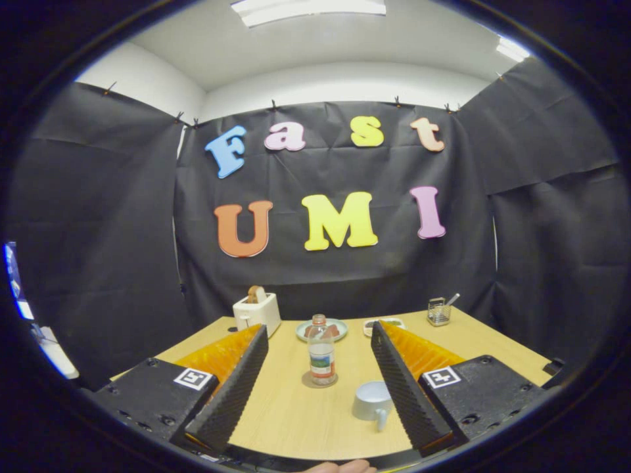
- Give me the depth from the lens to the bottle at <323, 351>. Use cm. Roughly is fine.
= 41
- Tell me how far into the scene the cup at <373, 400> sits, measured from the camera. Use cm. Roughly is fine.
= 25
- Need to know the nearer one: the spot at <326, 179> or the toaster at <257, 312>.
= toaster at <257, 312>
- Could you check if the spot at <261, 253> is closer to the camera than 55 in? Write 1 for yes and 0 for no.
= 1
